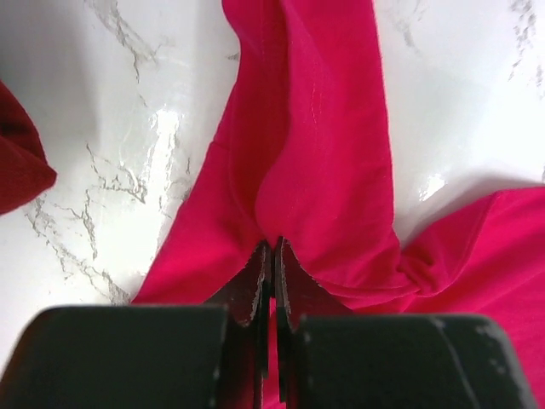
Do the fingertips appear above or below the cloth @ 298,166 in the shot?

In the shot, the fingertips are below the cloth @ 298,166.

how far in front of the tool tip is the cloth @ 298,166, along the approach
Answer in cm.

Close to 3.1 cm.

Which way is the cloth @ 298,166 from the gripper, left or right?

I'd say right.

